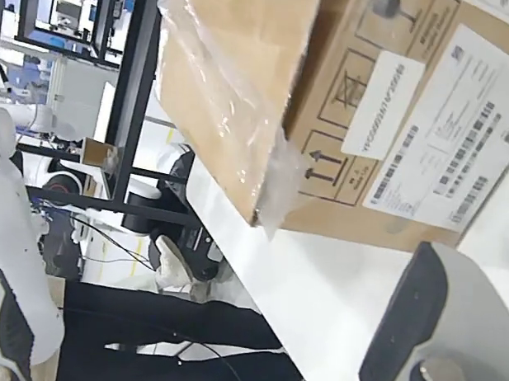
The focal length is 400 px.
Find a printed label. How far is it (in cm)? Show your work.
Position in the image: (483, 103)
Edge pixels: (418, 220), (508, 55)
Apparent span = √((508 − 418)² + (220 − 55)²) = 188 px
Physical span ≈ 10.0 cm
Depth = focal length × physical span / apparent span = 400 × 10.0 / 188 = 21.3 cm
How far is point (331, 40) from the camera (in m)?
0.170
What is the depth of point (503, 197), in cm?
24.9
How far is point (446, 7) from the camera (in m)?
0.174
